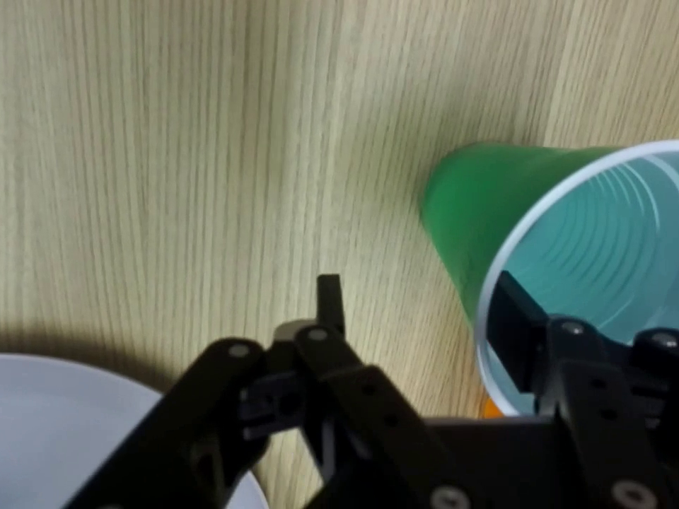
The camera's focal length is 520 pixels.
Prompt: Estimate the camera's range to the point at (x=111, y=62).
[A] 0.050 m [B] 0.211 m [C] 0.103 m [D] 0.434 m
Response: B

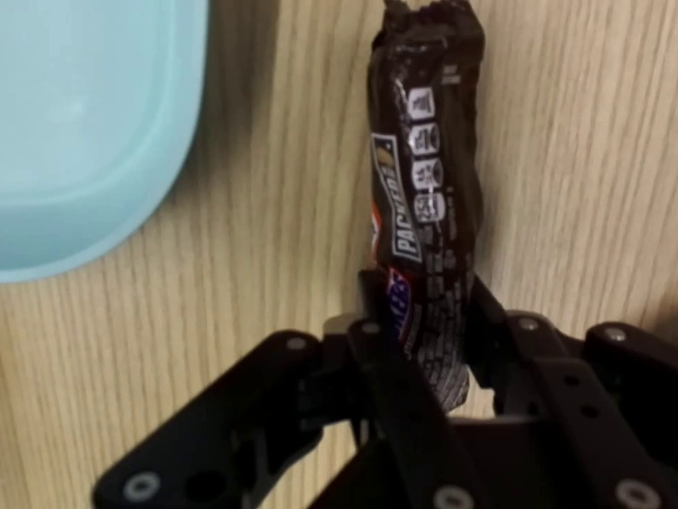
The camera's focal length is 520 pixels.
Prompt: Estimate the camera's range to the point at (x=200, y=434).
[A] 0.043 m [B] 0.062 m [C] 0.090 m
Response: C

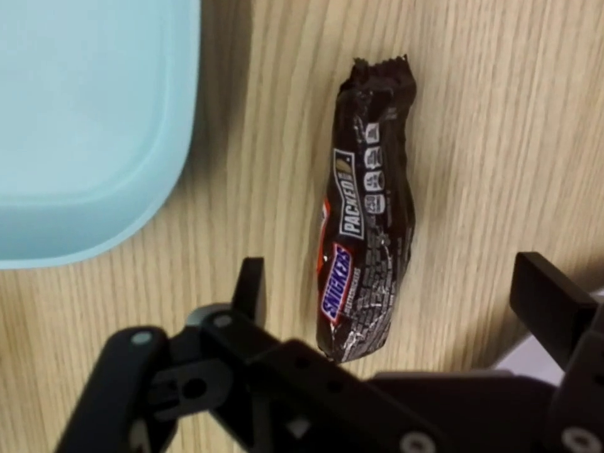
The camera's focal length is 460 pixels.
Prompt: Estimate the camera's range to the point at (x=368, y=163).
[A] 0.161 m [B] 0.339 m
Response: A

